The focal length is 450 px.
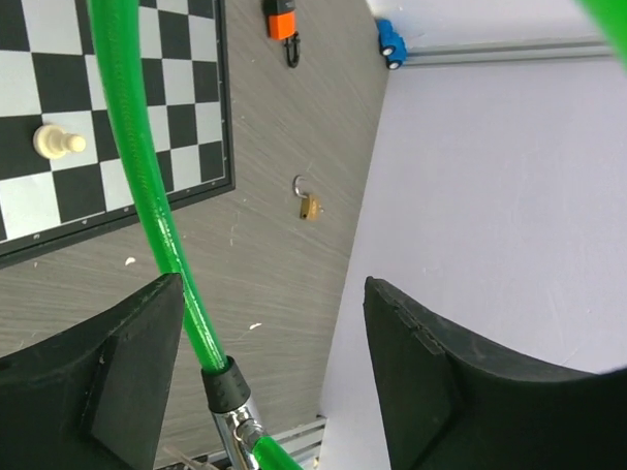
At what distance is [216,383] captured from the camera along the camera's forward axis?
0.201 meters

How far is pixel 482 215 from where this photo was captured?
80.1 centimetres

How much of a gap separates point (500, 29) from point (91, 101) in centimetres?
75.0

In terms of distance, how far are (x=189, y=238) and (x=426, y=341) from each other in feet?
1.203

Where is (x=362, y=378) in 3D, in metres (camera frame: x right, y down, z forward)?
(0.086, 0.258, 0.813)

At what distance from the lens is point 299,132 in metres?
0.597

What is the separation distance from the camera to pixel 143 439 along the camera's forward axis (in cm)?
10.3

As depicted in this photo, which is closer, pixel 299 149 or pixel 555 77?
pixel 299 149

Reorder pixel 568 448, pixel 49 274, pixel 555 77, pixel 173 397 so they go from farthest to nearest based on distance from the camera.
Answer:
pixel 555 77, pixel 173 397, pixel 49 274, pixel 568 448

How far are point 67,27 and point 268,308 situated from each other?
0.403 metres

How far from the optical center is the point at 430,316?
105mm

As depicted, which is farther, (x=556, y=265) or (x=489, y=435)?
(x=556, y=265)

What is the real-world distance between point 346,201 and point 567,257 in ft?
1.188

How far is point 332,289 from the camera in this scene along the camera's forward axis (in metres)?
0.778

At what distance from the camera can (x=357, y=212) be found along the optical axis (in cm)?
84.9

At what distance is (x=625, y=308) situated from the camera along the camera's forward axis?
695mm

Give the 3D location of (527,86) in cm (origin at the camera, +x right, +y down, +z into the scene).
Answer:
(38.2, -26.7, 82.4)

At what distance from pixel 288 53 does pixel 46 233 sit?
0.374 meters

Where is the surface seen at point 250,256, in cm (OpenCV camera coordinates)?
(-7.6, 2.6, 53.2)

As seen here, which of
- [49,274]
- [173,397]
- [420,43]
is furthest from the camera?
[420,43]

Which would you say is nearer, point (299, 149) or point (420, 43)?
point (299, 149)

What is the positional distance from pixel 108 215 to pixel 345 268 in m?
0.558

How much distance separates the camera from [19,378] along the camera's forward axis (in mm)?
58
